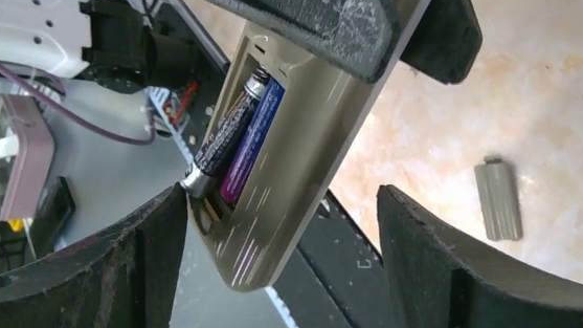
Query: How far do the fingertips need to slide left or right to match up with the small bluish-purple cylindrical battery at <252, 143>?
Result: left: 8 mm
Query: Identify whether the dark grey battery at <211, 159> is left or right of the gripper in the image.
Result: left
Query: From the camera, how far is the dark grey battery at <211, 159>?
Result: 138 mm
